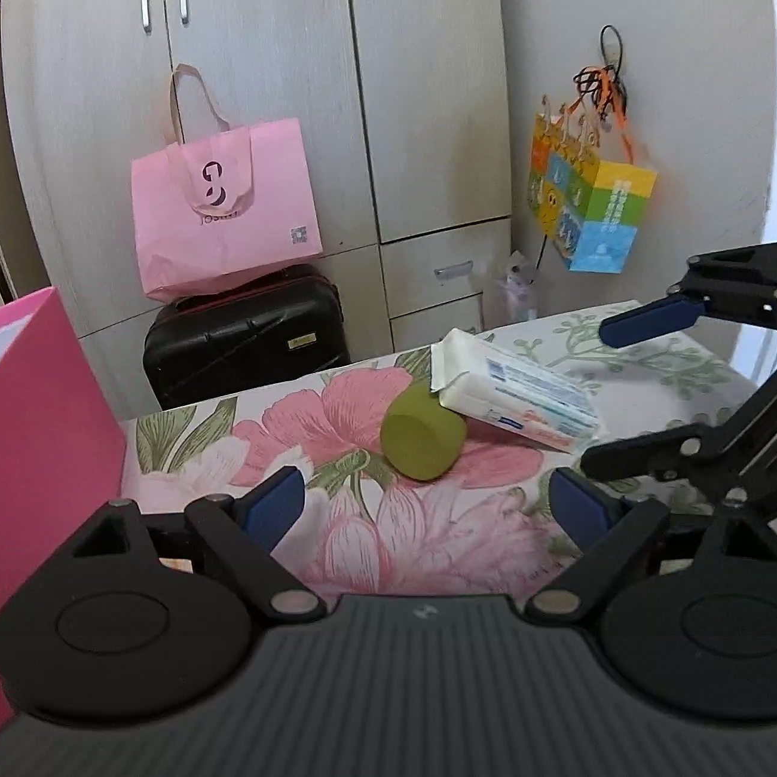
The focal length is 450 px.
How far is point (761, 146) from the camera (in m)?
0.391
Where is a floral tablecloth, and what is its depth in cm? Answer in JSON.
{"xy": [418, 538], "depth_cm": 18.1}
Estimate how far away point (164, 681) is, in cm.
3.9
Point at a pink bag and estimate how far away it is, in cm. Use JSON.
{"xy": [226, 210], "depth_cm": 65.1}
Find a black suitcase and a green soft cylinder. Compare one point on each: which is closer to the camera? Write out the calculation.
Black suitcase: at (244, 341), depth ≈ 67.0 cm
Green soft cylinder: at (422, 438), depth ≈ 19.6 cm
Comparison: 19.6 < 67.0
Closer to the camera: green soft cylinder
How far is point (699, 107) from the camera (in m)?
0.458
